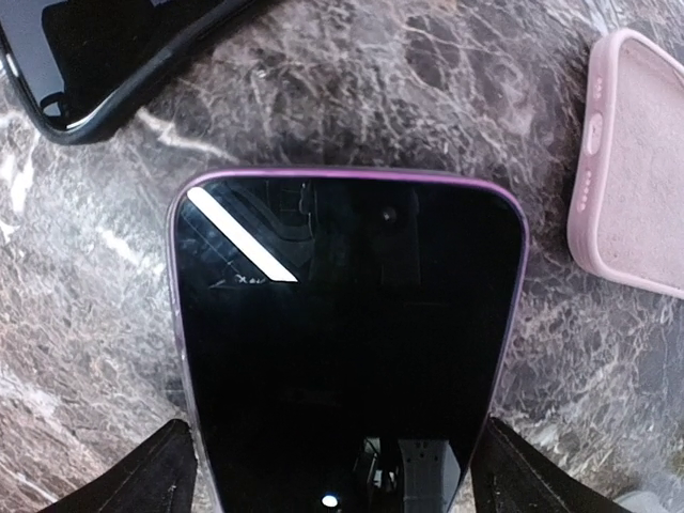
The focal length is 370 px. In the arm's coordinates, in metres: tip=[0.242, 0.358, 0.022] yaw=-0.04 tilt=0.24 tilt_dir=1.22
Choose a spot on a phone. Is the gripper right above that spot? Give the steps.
Phone: at (345, 298)
Spot straight below the gripper: (333, 443)
Offset right in the image ≈ 0.001 m
Offset up in the image ≈ 0.047 m
Image right, in the arm's axes = (cos(yaw), sin(yaw)) = (cos(-0.04), sin(-0.04)) = (0.999, -0.040)
Image up, in the arm's axes = (-sin(yaw), cos(yaw)) = (0.040, 0.999)
Move = offset right * image right + offset up * image up = 0.001 * (0.999, -0.040) + 0.047 * (0.040, 0.999) = (0.003, 0.047) m
Goal = tip + move = (0.242, 0.358) + (0.003, 0.047) = (0.245, 0.405) m
Distance to move = sqrt(0.003^2 + 0.047^2) = 0.047 m
Lined up (within 0.02 m)? 0.047 >= 0.02, so no
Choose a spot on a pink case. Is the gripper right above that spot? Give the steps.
Pink case: at (625, 221)
Spot straight below the gripper: (333, 443)
Offset right in the image ≈ 0.091 m
Offset up in the image ≈ 0.062 m
Image right, in the arm's axes = (cos(yaw), sin(yaw)) = (cos(-0.04), sin(-0.04)) = (0.999, -0.040)
Image up, in the arm's axes = (-sin(yaw), cos(yaw)) = (0.040, 0.999)
Move = offset right * image right + offset up * image up = 0.091 * (0.999, -0.040) + 0.062 * (0.040, 0.999) = (0.093, 0.058) m
Goal = tip + move = (0.242, 0.358) + (0.093, 0.058) = (0.335, 0.416) m
Distance to move = sqrt(0.093^2 + 0.058^2) = 0.110 m
Lined up (within 0.02 m)? 0.110 >= 0.02, so no
